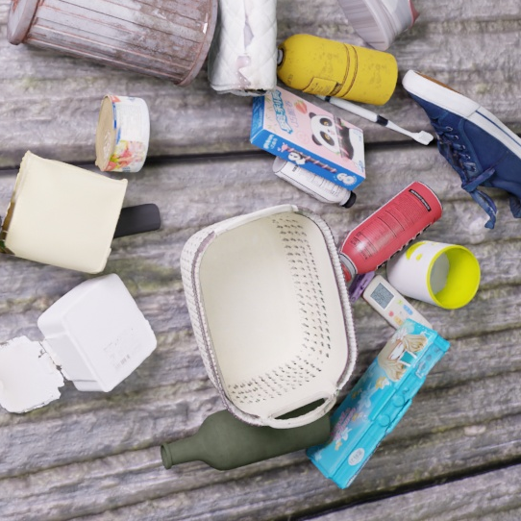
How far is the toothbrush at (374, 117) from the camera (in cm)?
117.6
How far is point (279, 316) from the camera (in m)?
0.975
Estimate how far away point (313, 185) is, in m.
1.107
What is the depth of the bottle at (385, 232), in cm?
116.0
